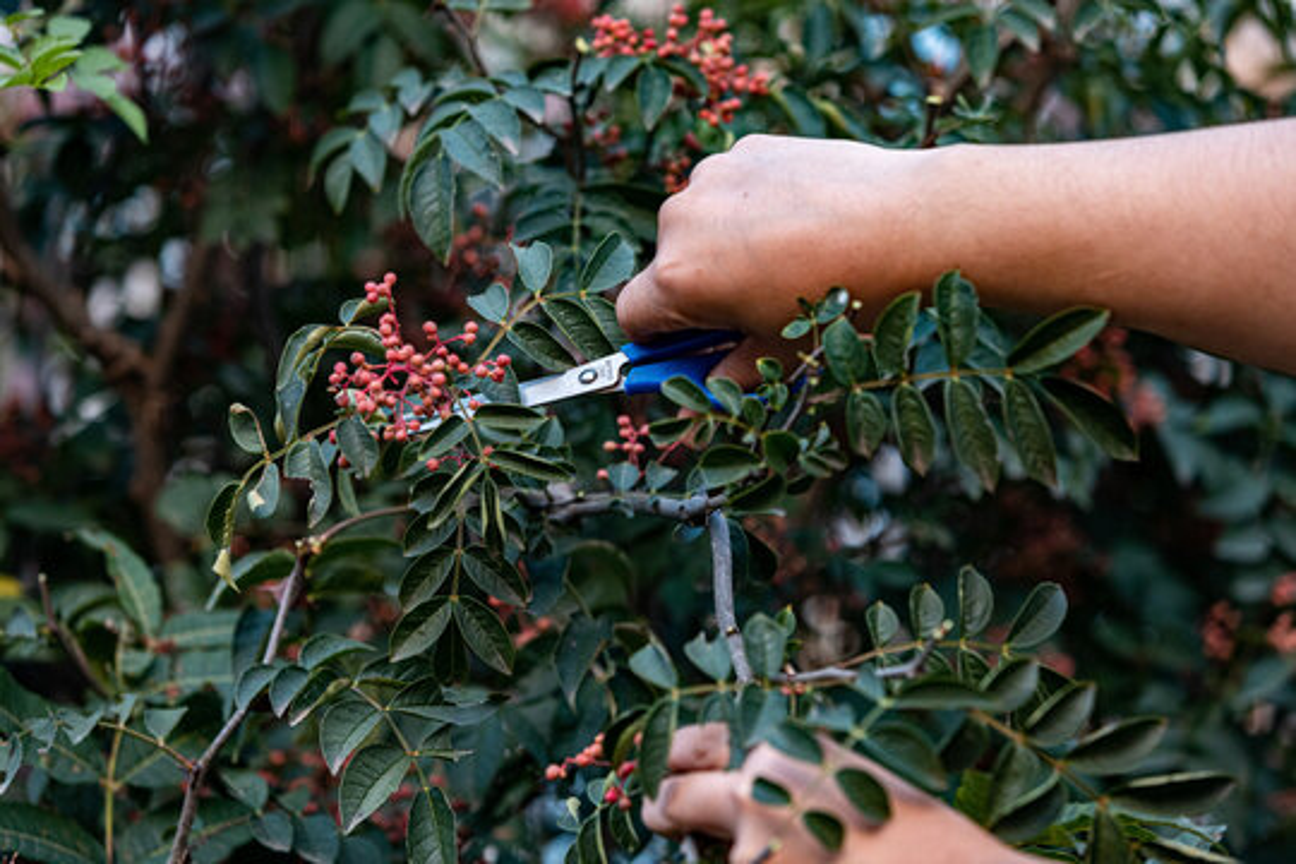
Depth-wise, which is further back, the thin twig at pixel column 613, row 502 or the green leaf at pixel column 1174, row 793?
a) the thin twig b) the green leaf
a
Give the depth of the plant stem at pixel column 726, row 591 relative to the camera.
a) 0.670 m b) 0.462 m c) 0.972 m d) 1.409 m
a
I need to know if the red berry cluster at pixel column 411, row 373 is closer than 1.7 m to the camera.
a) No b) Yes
b
